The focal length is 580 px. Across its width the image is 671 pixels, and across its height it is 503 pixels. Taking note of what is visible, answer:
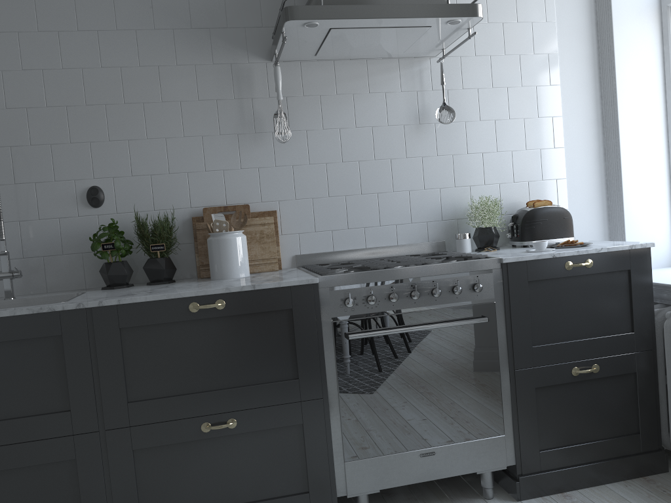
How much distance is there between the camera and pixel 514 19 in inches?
120

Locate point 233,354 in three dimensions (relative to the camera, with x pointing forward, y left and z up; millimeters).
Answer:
(2213, 388, -393)

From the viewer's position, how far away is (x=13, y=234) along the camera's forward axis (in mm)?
2601

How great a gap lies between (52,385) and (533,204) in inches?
90.4

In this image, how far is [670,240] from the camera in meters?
3.18

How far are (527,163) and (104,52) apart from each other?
2167 mm

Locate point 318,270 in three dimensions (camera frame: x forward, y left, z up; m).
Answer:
(2.46, 0.07, -0.08)

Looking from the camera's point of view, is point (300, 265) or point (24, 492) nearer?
point (24, 492)

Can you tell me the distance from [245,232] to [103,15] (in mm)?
1176

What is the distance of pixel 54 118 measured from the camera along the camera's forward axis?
103 inches

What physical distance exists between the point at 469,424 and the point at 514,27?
2033 mm

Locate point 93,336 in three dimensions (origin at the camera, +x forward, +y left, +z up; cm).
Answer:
(210, 88, -31)

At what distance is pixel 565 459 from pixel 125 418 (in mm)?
1821

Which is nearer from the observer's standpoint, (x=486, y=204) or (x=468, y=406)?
(x=468, y=406)

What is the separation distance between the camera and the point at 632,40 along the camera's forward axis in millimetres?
3091

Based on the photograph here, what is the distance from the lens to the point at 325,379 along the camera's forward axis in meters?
2.28

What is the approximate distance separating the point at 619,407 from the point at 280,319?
1.55m

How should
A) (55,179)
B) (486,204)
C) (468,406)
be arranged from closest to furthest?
(468,406)
(55,179)
(486,204)

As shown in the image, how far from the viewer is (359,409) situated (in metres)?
2.32

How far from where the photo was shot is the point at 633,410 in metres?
2.57

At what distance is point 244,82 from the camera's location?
2.78m

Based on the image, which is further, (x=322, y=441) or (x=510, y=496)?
(x=510, y=496)

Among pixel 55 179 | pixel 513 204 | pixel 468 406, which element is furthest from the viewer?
pixel 513 204
